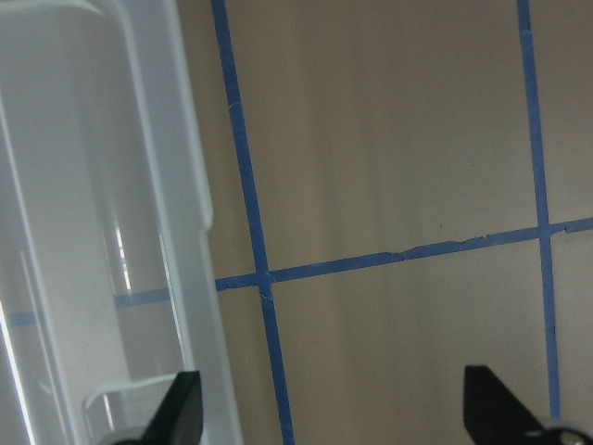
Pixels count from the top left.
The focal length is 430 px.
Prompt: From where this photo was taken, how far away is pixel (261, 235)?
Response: 0.341 m

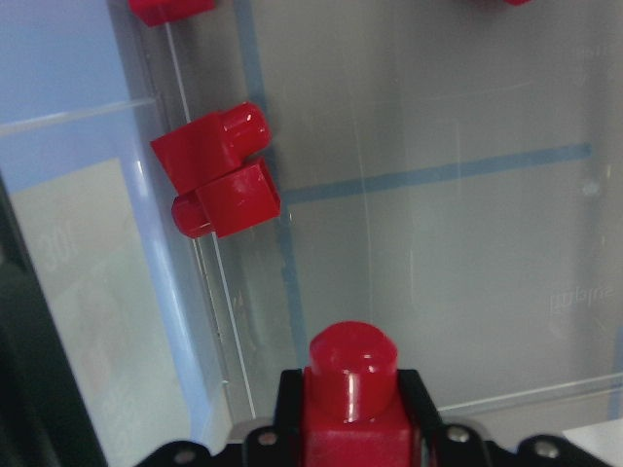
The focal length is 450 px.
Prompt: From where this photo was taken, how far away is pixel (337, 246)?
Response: 0.296 m

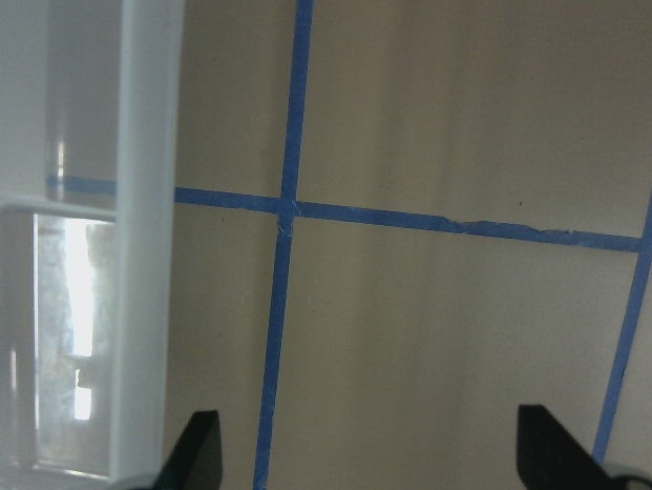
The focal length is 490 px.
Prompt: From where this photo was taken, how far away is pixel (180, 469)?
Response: 0.113 m

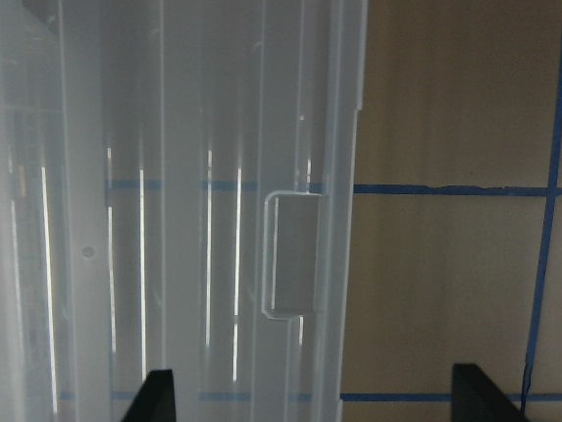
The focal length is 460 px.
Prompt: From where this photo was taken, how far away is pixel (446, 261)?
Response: 0.498 m

